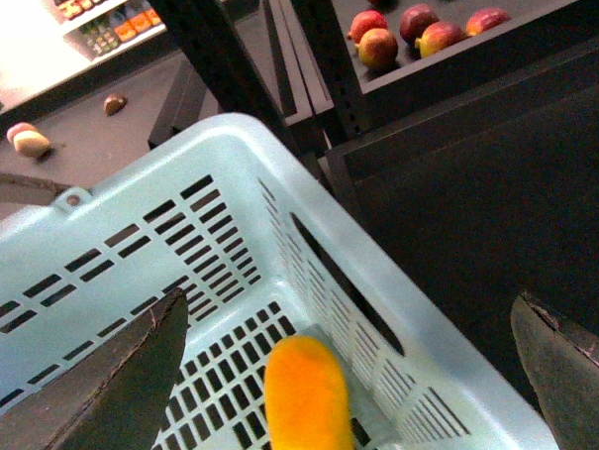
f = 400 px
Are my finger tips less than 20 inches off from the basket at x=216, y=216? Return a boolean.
true

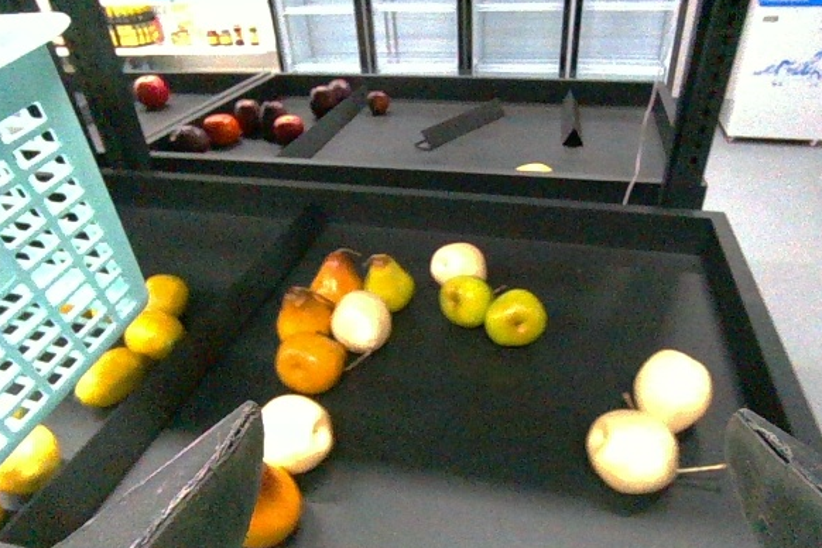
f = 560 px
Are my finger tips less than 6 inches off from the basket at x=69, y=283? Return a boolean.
false

